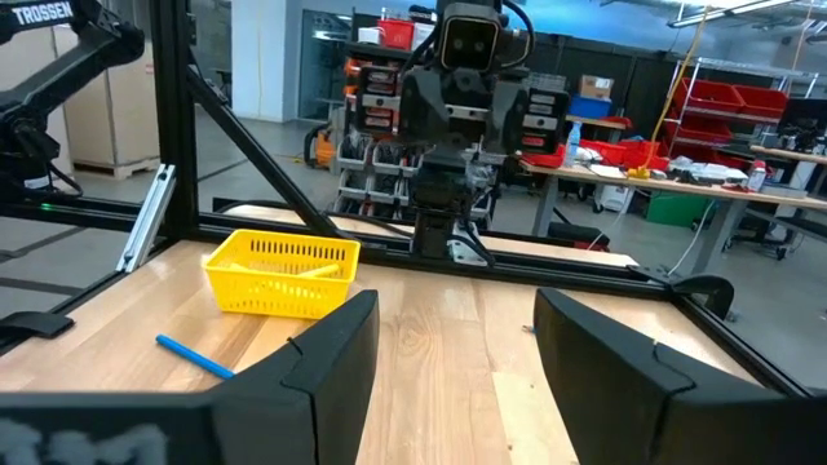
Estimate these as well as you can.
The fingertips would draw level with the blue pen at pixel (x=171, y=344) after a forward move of 22 centimetres.
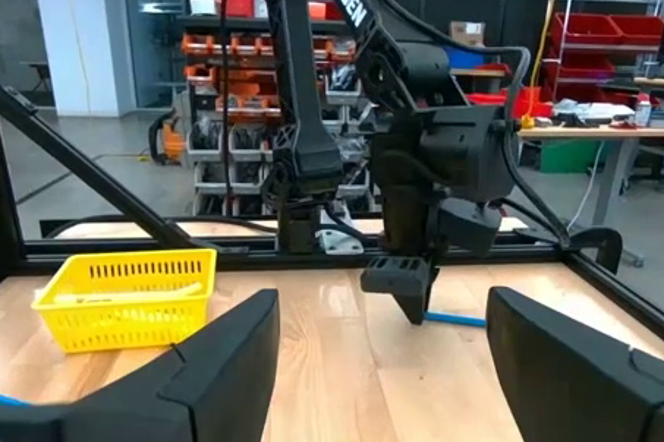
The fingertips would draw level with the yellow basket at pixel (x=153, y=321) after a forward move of 28 centimetres.
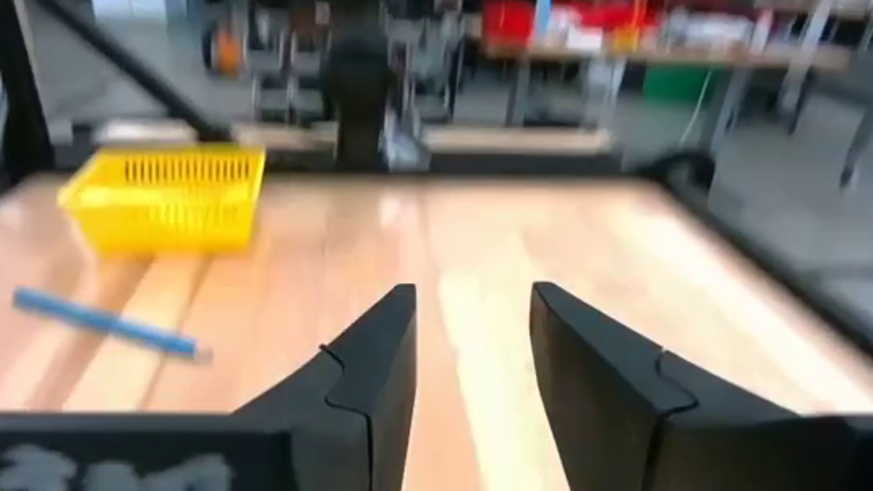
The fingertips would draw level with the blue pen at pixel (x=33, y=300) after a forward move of 23 centimetres.
